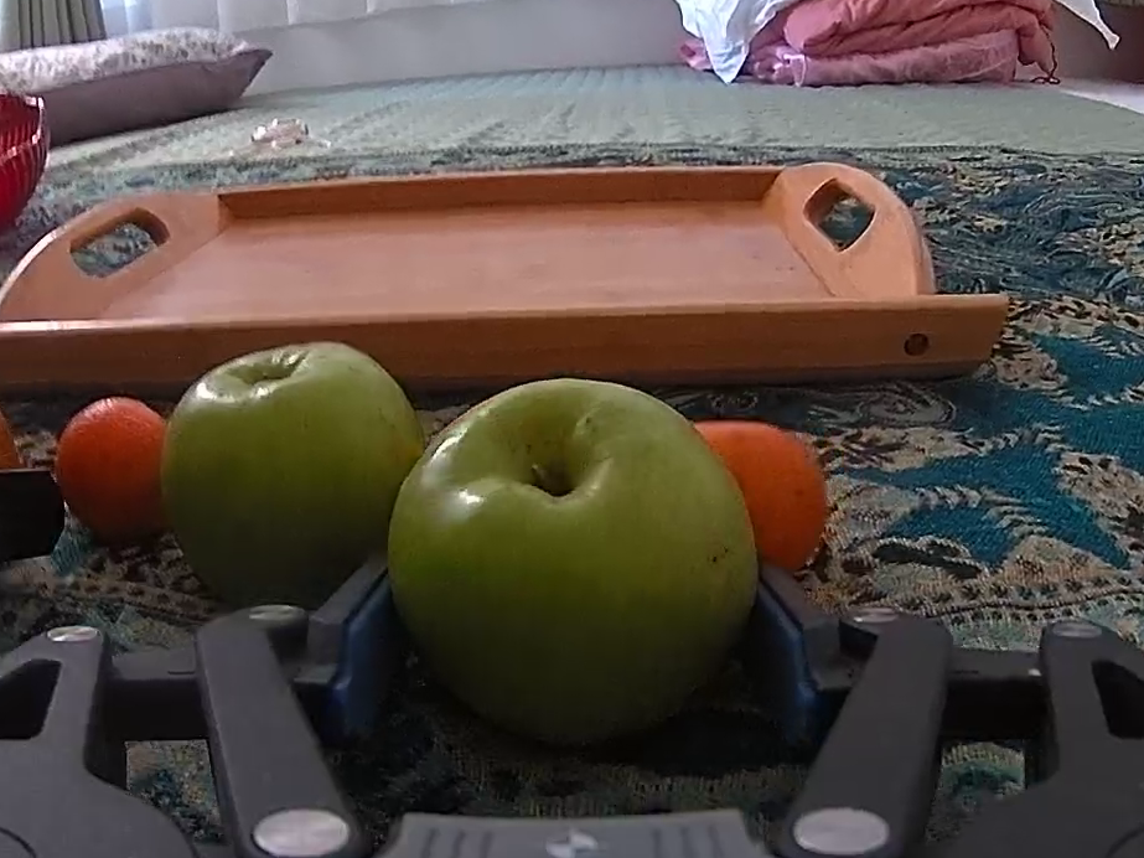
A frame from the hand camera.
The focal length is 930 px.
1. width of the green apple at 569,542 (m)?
About 0.048 m
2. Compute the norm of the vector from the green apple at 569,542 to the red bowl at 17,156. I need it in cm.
About 58.4 cm
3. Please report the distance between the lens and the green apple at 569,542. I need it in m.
About 0.109 m
